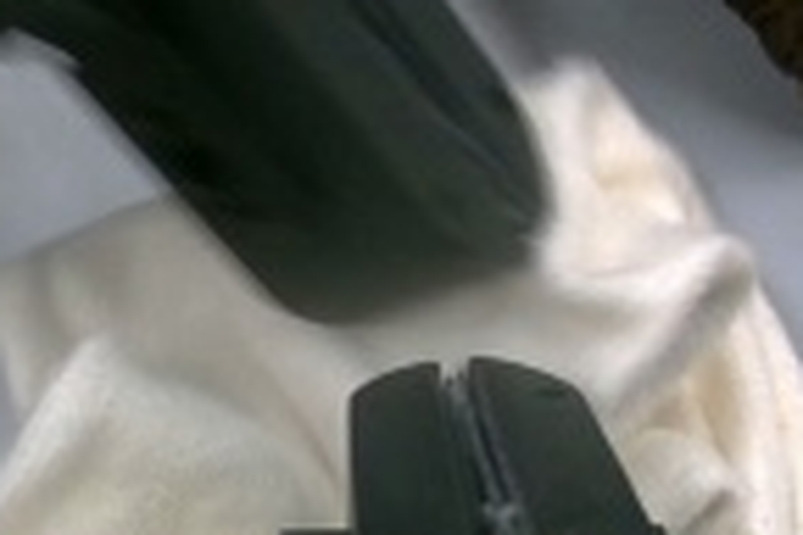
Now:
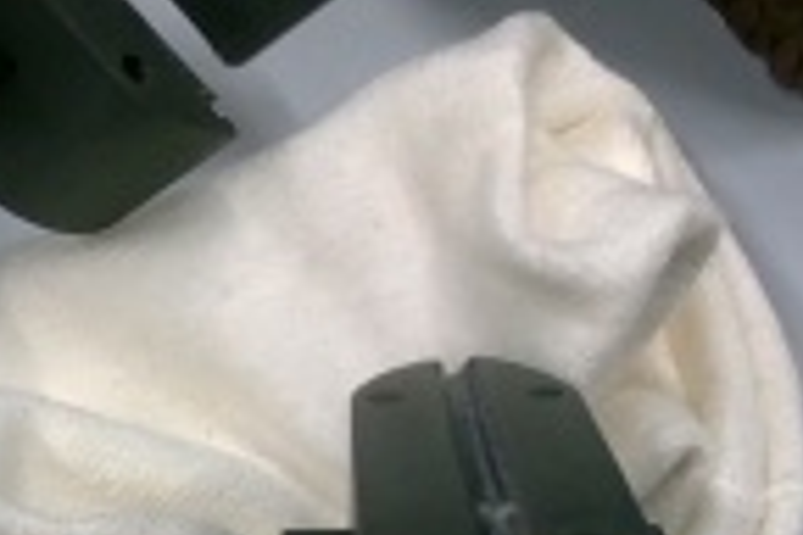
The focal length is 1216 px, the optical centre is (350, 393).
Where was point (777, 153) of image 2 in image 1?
out of view
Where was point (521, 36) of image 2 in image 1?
[575, 84]
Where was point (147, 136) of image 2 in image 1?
moved
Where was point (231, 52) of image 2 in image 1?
moved
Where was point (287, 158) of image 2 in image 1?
moved
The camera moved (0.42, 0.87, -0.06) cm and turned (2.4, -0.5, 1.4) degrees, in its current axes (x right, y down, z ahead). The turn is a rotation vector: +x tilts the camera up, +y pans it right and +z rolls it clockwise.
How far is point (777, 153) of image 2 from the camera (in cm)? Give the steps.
In image 1: out of view, so can't triangulate
Depth by eye ≈ 15.4 cm
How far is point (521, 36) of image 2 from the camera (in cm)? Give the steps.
In image 1: (575, 84)
Lens distortion: small
Corrected for the turn = (575, 84) rotated by (-2.4, 0.5, -1.4) degrees = (577, 132)
Shift in y = 132 - 36 = 96 px
Pixels from centre = 132 - 393 = -261 px
Depth = (focal length · move down - pixels from centre · move ahead) / shift = (1216 · 0.87 - (-261) · (-0.06)) / 96 = (1057.92 - 15.66) / 96 = 1042.26 / 96 = 10.9 cm
